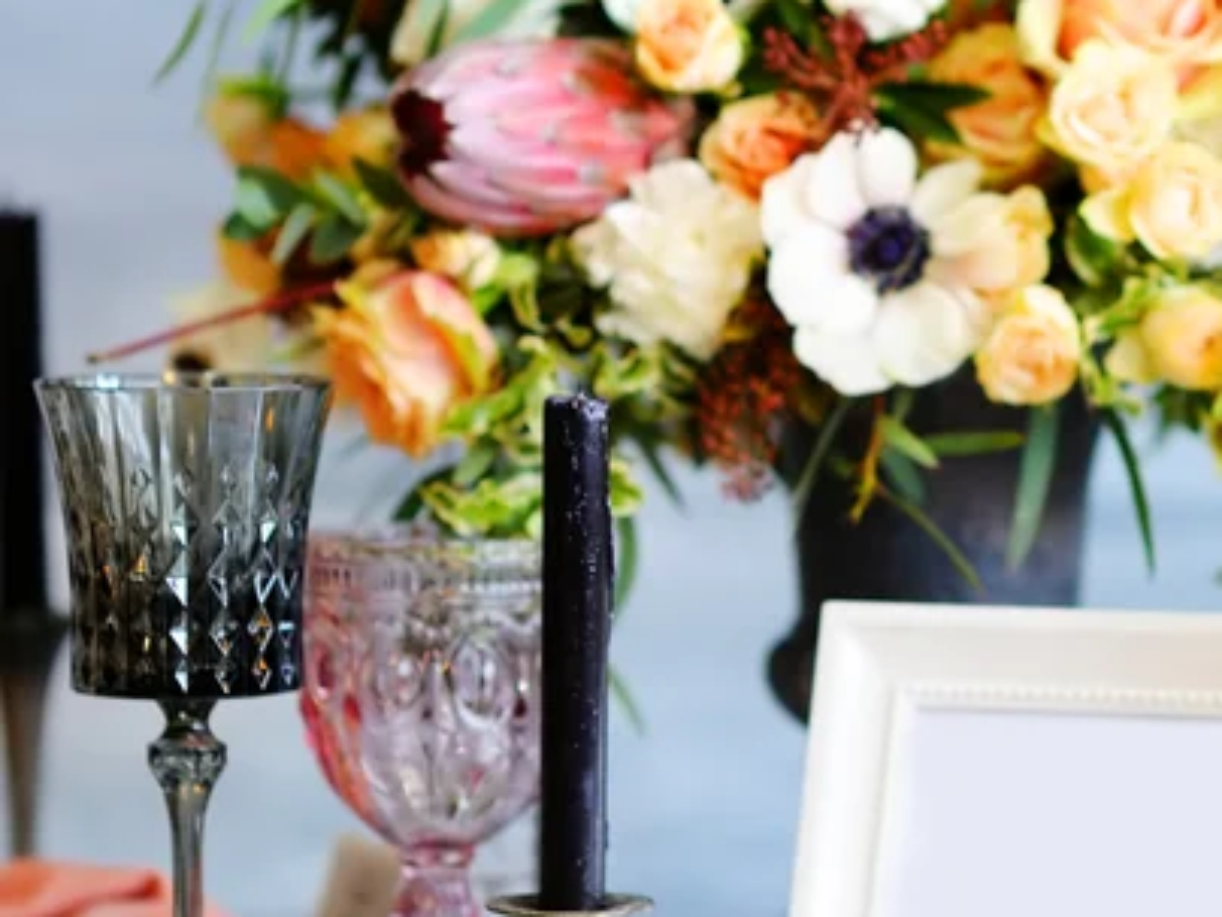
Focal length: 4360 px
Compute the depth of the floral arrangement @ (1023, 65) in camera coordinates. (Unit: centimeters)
137.2
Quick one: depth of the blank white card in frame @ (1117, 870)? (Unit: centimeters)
128.7
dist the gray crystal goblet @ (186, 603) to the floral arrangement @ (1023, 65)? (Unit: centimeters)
31.3
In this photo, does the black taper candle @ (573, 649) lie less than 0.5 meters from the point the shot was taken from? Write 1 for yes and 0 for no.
0
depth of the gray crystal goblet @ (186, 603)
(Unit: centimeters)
126.7
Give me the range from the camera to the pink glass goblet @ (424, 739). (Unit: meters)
1.358
